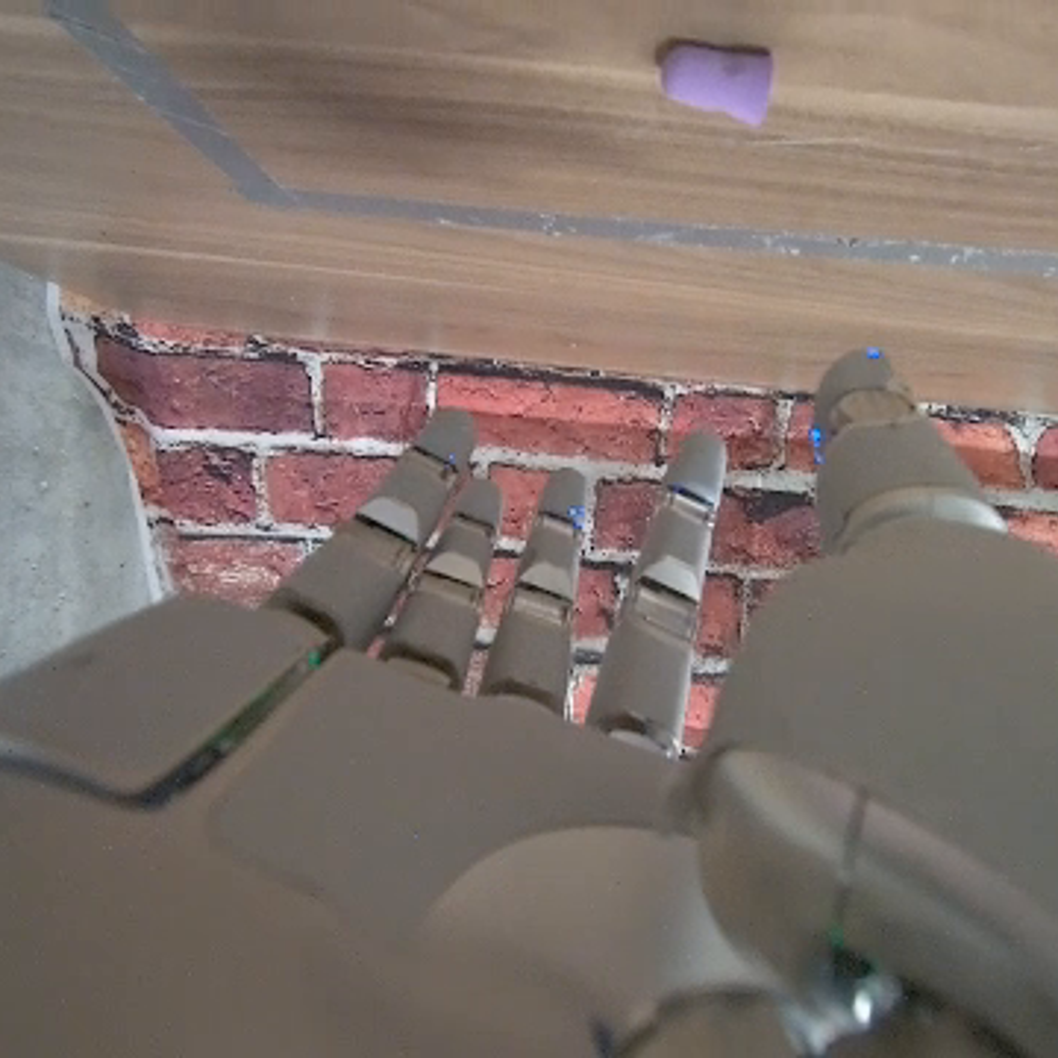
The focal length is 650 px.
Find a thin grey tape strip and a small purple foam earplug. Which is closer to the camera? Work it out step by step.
Thin grey tape strip: at (380, 207), depth ≈ 26.1 cm
Small purple foam earplug: at (715, 77), depth ≈ 15.2 cm
Depths: 15.2 < 26.1
Closer: small purple foam earplug
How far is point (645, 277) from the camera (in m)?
0.303
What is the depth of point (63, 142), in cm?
23.6
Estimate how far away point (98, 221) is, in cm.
31.3
